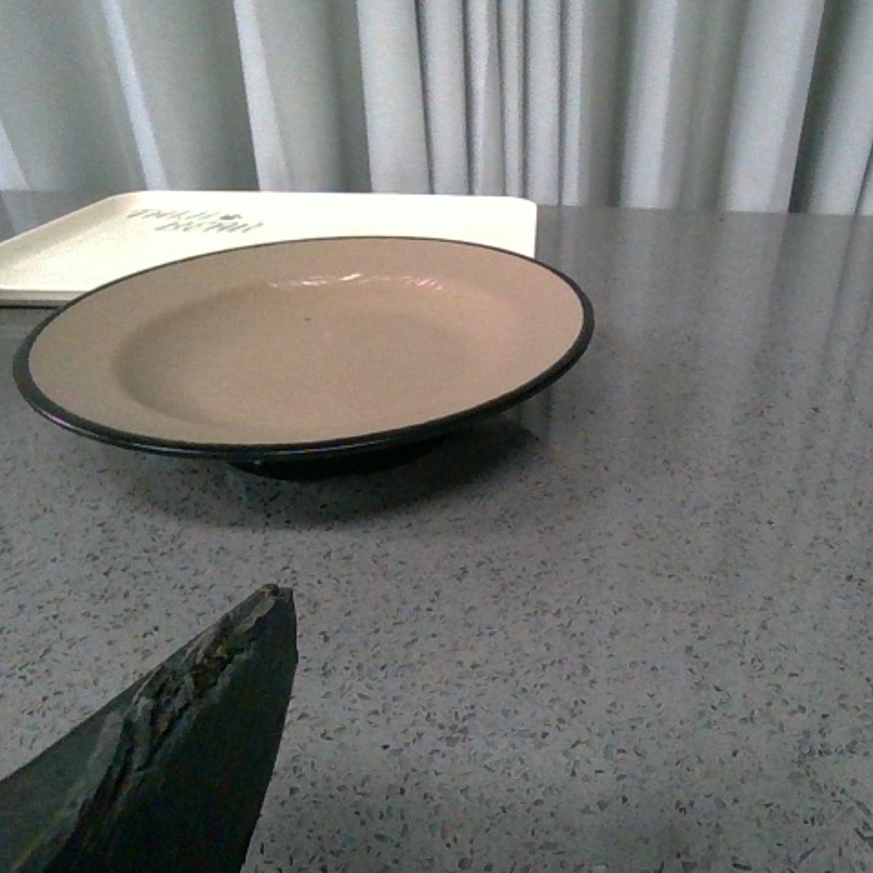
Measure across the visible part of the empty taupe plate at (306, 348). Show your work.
Actual size ≈ 20.5 cm
Edges: (18, 388), (592, 331)
Apparent size = √((592 − 18)² + (388 − 331)²) = 577 px
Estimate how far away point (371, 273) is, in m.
0.385
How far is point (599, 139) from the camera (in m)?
0.664
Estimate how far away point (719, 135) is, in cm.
67.6
